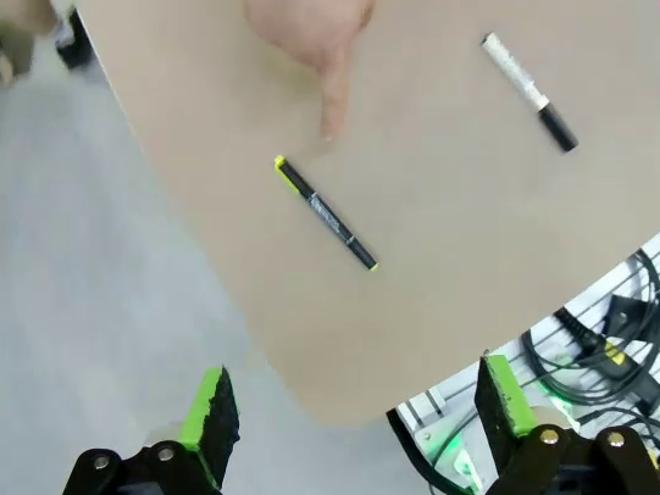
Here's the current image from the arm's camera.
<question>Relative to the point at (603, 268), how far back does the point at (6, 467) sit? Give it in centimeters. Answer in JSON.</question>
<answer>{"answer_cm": 109.0}</answer>
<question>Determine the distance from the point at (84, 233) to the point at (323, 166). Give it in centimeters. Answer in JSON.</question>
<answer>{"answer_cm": 123.9}</answer>
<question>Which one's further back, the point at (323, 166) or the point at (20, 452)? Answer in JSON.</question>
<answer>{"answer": "point at (20, 452)"}</answer>
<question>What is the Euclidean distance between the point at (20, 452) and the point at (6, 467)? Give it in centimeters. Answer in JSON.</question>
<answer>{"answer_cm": 19.1}</answer>
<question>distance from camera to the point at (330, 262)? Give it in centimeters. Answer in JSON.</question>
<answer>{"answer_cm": 40.5}</answer>
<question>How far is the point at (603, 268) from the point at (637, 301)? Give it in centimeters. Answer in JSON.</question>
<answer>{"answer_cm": 21.7}</answer>
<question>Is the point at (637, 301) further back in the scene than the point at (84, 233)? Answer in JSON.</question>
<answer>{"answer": false}</answer>
